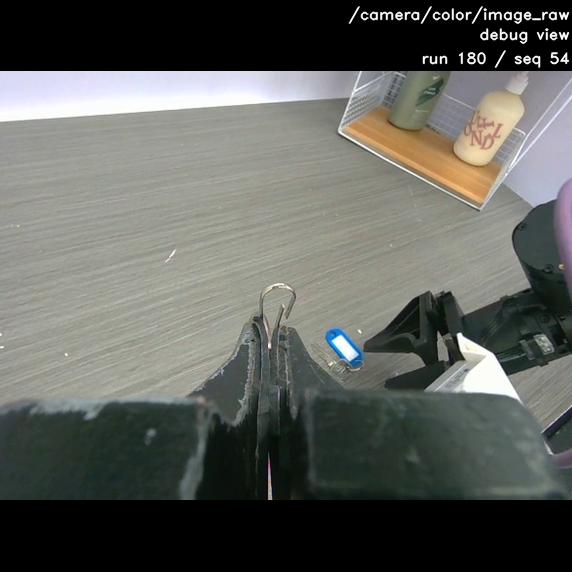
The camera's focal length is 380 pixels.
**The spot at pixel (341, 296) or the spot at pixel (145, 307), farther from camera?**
the spot at pixel (341, 296)

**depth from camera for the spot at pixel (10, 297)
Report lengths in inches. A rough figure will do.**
15 inches

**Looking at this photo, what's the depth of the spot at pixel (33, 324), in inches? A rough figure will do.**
14 inches

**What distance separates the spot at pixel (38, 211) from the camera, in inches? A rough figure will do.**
18 inches

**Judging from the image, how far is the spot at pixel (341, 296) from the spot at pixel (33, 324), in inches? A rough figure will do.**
13 inches

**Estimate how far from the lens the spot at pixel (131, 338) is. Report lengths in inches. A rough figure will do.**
15 inches

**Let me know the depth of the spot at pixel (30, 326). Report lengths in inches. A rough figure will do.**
14 inches

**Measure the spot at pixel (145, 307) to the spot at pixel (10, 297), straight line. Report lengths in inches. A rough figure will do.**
5 inches

